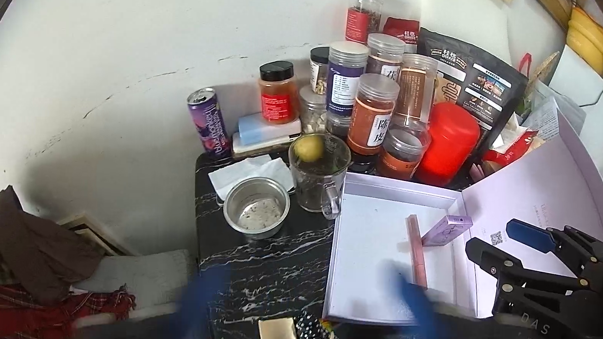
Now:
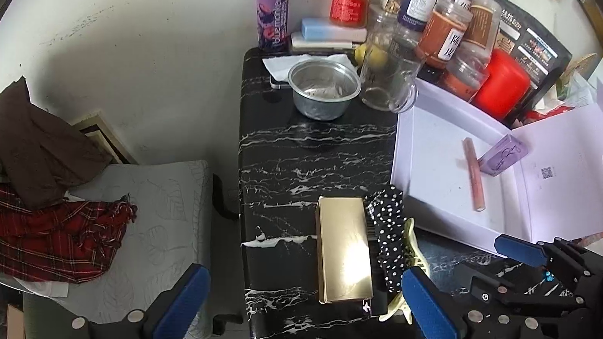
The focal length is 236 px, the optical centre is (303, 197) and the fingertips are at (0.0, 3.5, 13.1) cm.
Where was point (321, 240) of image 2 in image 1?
out of view
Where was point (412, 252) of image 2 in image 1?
out of view
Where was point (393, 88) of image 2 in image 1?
[322, 194]
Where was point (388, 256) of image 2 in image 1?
out of view
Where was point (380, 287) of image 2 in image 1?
out of view
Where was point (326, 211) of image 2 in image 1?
[264, 333]
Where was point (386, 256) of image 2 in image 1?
out of view
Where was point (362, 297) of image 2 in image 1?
out of view
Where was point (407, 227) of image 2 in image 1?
out of view
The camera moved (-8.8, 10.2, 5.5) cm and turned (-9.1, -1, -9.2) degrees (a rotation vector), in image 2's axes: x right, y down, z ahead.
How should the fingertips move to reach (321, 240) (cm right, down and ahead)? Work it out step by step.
Same point in image 1: out of view, so can't triangulate
Depth by eye: about 21.2 cm
Right of the camera = (x - centre x) * depth / focal length = (321 - 303) * 21.2 / 236 = 1.6 cm
Down from the camera = (y - centre y) * depth / focal length = (240 - 197) * 21.2 / 236 = 3.9 cm
From the fingertips = (right, down, depth) - fingertips = (1.6, 3.9, 21.2) - (0.0, 3.5, 13.1) = (1.6, 0.4, 8.1) cm
Would the fingertips close on that exact spot? no
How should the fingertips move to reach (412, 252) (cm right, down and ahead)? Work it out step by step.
Same point in image 1: out of view, so can't triangulate
Depth by eye: about 20.4 cm
Right of the camera: about 10.4 cm
Down from the camera: about 5.3 cm
From the fingertips = (right, down, depth) - fingertips = (10.4, 5.3, 20.4) - (0.0, 3.5, 13.1) = (10.4, 1.8, 7.3) cm
Would the fingertips close on that exact spot? no
